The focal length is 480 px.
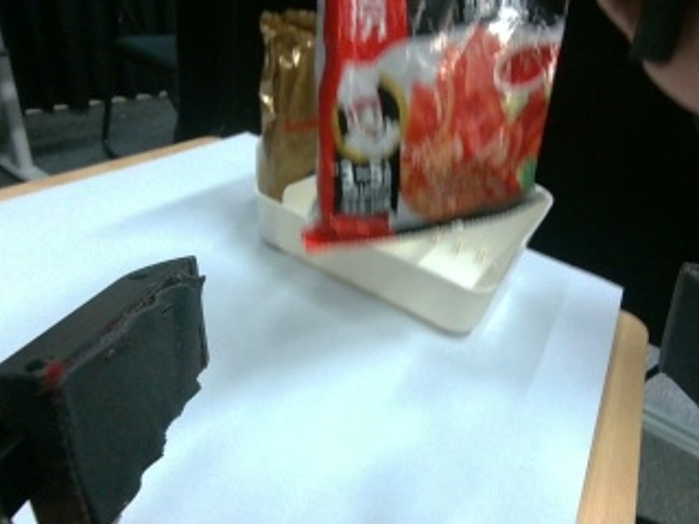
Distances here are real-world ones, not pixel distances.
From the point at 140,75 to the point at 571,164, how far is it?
7.625ft

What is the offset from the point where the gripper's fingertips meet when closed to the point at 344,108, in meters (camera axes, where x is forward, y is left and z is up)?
(0.108, 0.021, 0.079)

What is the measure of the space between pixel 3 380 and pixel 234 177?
1.647 feet

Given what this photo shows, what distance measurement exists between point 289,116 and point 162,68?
4.693 ft

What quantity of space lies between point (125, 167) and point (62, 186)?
68mm

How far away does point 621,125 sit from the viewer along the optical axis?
70.0cm

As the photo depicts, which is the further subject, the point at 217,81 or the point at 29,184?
the point at 217,81

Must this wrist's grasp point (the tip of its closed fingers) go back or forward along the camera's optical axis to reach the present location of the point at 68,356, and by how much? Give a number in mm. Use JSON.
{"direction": "back", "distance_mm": 52}

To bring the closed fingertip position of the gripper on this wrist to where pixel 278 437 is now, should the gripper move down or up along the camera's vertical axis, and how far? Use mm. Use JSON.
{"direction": "down", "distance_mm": 93}

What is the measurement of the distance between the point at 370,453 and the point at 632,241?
2.202 feet

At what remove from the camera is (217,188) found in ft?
1.675

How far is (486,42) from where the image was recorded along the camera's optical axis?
231 millimetres

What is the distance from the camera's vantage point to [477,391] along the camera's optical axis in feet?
1.065

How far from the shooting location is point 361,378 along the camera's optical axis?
1.051ft

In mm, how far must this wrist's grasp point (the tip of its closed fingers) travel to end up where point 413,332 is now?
260

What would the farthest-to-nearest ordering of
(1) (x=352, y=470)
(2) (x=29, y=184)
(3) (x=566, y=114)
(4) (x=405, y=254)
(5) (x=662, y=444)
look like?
1. (5) (x=662, y=444)
2. (3) (x=566, y=114)
3. (2) (x=29, y=184)
4. (4) (x=405, y=254)
5. (1) (x=352, y=470)

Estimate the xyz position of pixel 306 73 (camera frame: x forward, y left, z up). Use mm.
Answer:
(388, 34, 153)

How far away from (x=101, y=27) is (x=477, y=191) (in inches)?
96.24

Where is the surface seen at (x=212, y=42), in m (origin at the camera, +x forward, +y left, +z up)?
(1.388, 0.387, 0.628)

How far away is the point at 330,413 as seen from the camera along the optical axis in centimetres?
29.3

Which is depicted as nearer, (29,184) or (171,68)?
(29,184)

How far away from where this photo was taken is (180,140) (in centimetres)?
162.5

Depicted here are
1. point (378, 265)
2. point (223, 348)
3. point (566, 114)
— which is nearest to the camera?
point (223, 348)

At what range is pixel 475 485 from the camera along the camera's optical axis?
26.4 centimetres

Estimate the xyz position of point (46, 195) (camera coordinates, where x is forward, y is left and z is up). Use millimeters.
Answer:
(446, 269, 60)

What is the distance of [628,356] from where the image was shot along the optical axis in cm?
41.1

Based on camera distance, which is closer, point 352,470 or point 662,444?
point 352,470
